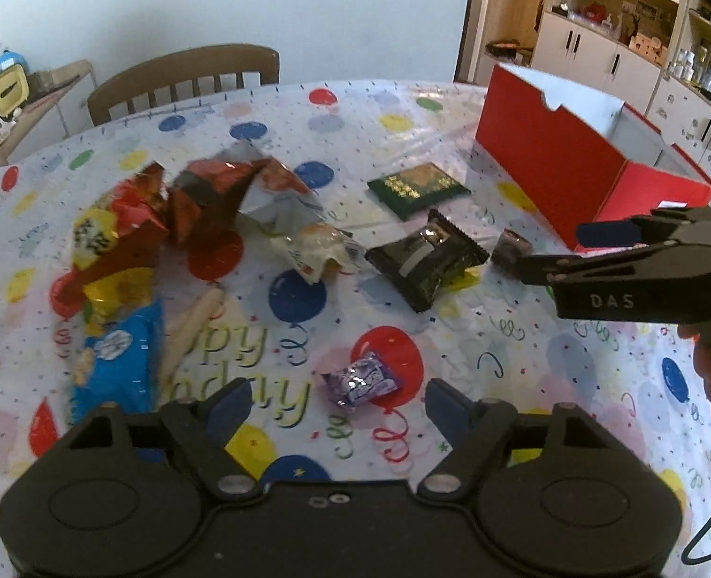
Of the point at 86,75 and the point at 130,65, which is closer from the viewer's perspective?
the point at 86,75

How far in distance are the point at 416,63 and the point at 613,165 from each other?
1.137 metres

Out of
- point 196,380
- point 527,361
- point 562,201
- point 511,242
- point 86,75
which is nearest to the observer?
point 196,380

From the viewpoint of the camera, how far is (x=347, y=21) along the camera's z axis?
0.895 m

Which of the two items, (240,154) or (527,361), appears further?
(240,154)

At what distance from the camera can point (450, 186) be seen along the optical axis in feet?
0.982

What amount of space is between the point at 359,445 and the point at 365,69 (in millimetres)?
1232

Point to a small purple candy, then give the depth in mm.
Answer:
(361, 385), 180 mm

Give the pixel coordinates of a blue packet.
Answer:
[114,358]

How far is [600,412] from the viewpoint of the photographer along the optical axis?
182 mm

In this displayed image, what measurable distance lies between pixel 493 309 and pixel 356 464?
0.138 meters

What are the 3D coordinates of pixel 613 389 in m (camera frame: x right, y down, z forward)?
(0.185, 0.069, 0.192)

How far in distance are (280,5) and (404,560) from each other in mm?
1200

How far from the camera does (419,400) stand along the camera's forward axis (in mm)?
186

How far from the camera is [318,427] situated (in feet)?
0.567

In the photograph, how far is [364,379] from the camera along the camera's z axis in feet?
0.603

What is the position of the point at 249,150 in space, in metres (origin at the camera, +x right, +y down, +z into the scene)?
(-0.081, -0.109, 0.249)

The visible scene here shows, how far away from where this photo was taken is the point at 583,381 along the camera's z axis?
0.196 m

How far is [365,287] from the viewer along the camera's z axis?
9.15 inches
